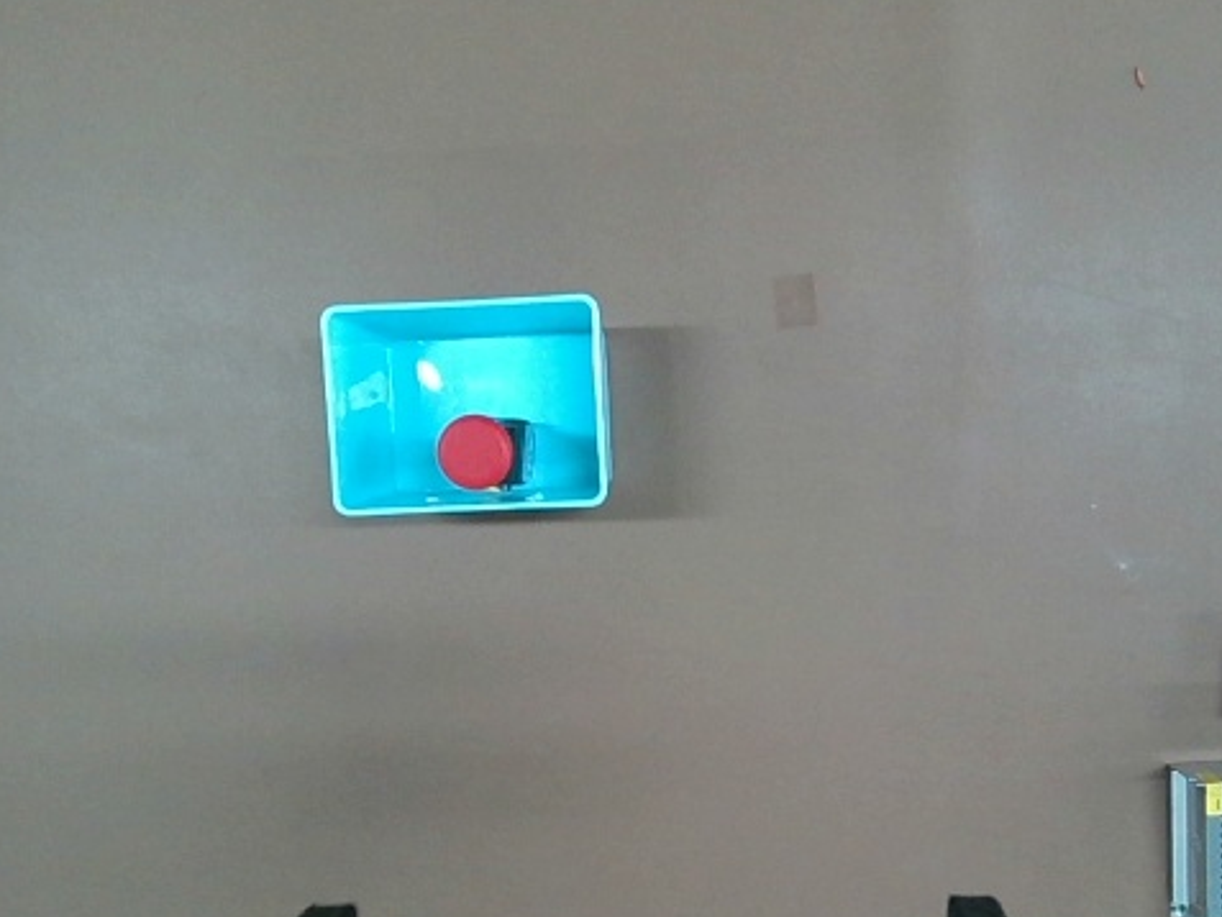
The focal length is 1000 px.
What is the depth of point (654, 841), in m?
0.602
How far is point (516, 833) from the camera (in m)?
0.603
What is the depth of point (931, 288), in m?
0.569
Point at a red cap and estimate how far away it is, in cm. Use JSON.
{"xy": [477, 446], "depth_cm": 50.7}
